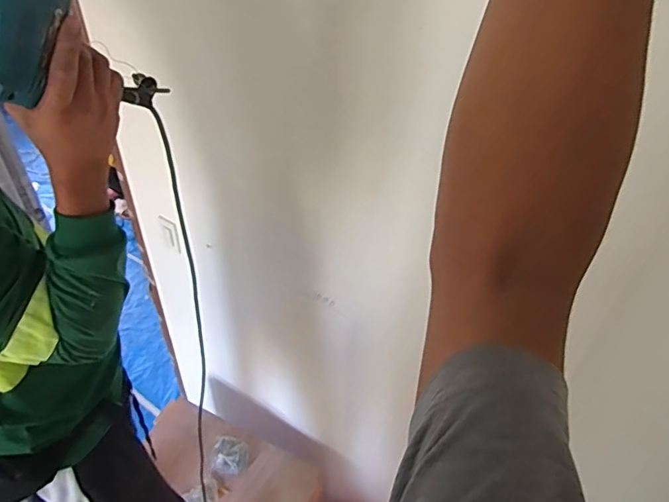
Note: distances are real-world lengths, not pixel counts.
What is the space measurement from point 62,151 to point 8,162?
6.454 ft

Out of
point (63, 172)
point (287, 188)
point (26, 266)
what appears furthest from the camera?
point (287, 188)

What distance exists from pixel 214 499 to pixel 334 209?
103.4 cm

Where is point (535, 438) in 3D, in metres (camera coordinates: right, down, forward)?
(0.082, 0.077, 0.208)

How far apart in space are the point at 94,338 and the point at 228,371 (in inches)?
50.52

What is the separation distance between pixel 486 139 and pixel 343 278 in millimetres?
1359

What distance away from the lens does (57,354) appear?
0.636 meters

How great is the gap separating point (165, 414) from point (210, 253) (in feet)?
2.195

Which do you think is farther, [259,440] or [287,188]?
[259,440]

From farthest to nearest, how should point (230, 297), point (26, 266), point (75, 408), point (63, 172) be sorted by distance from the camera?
point (230, 297)
point (75, 408)
point (26, 266)
point (63, 172)

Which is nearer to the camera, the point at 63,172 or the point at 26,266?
the point at 63,172

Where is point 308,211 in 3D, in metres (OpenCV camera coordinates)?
(-0.076, -0.117, 1.510)

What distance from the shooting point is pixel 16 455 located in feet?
2.412

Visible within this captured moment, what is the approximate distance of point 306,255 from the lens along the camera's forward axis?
1598 millimetres

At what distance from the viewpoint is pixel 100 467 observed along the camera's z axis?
86.9 centimetres

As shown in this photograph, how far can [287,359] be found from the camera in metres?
1.759

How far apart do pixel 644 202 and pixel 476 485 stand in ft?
1.960

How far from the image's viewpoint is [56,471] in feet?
2.620

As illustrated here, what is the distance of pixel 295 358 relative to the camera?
1.746 m

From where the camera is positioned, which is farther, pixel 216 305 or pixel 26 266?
pixel 216 305

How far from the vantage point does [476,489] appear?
200 mm

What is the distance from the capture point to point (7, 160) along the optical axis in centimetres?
212.4

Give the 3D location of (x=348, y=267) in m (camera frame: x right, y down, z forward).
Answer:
(0.042, 0.050, 1.578)
